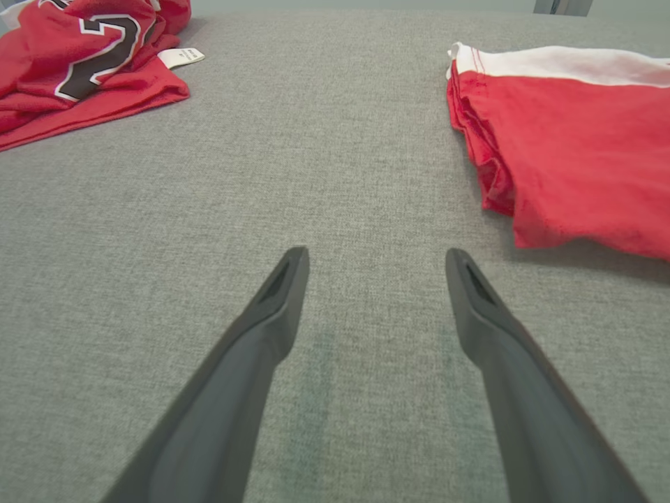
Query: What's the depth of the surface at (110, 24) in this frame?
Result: 249 millimetres
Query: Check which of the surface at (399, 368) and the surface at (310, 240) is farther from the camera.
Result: The surface at (310, 240)
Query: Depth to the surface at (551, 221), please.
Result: 120 millimetres
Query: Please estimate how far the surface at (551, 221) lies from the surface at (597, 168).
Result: 52 millimetres
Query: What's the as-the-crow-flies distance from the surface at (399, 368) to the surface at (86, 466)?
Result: 116 millimetres
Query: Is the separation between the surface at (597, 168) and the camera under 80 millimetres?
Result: No
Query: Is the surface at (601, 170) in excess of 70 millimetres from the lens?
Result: Yes
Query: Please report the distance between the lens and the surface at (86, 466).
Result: 125 millimetres
